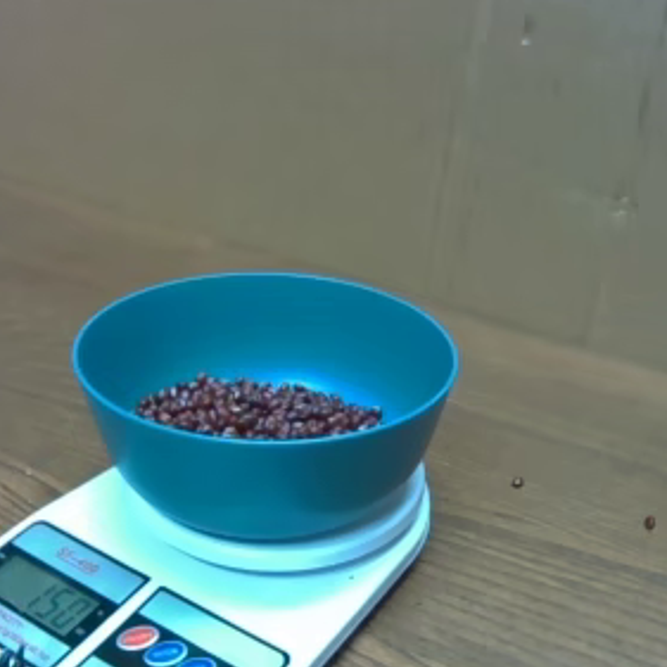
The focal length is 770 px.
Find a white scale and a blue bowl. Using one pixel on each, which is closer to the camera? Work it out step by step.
White scale: at (191, 620), depth ≈ 30.8 cm
Blue bowl: at (276, 328), depth ≈ 42.3 cm
Compare the depths: 30.8 < 42.3
Answer: white scale
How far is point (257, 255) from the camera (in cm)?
74.4
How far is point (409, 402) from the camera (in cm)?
38.9
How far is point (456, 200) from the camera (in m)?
0.646
